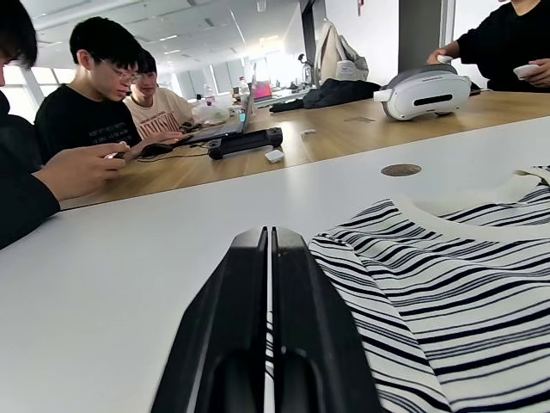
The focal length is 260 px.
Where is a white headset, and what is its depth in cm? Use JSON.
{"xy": [424, 89], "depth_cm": 57.7}
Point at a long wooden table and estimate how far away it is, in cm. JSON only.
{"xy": [360, 128], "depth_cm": 61.3}
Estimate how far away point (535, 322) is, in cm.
13.7
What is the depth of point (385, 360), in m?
0.137
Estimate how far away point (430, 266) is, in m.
0.185
